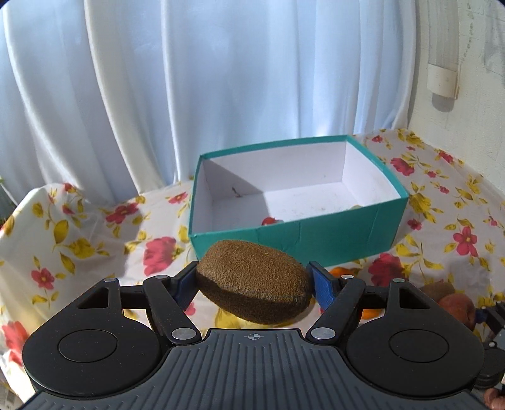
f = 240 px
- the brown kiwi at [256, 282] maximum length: 63 mm
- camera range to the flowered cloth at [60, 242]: 327 mm
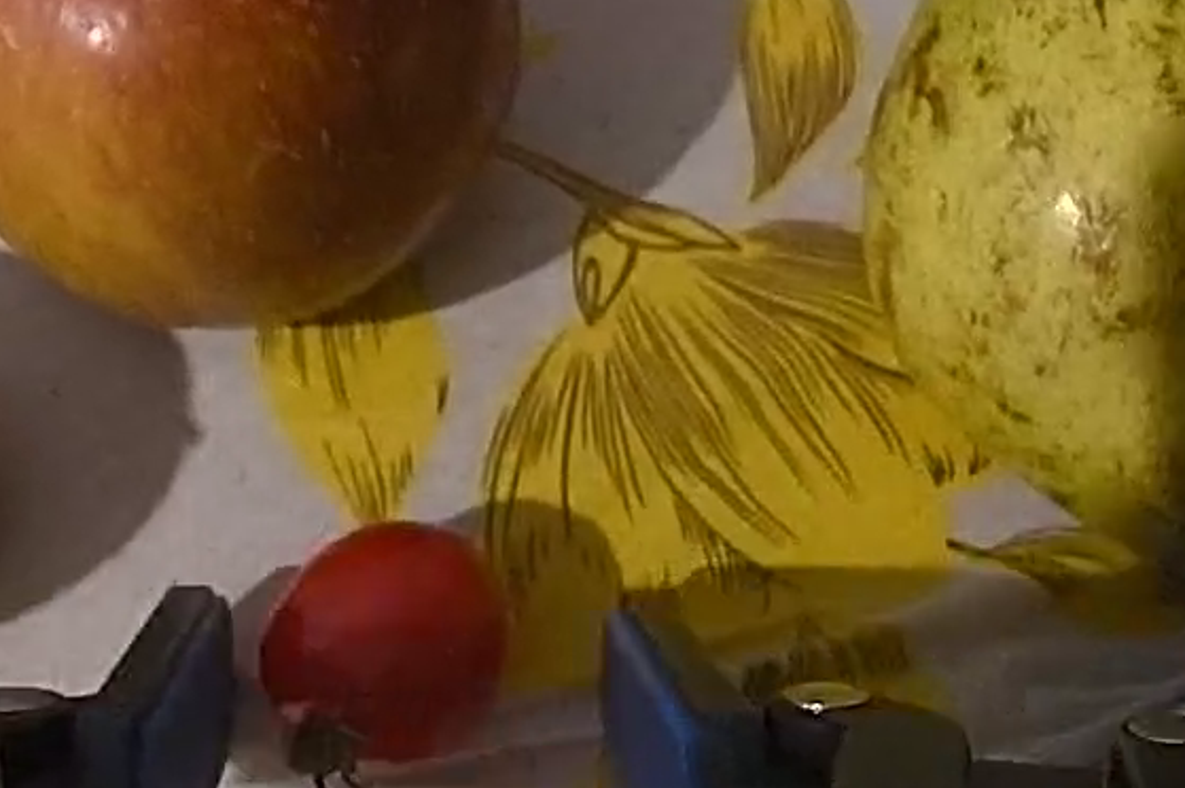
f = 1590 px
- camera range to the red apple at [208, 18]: 149 mm
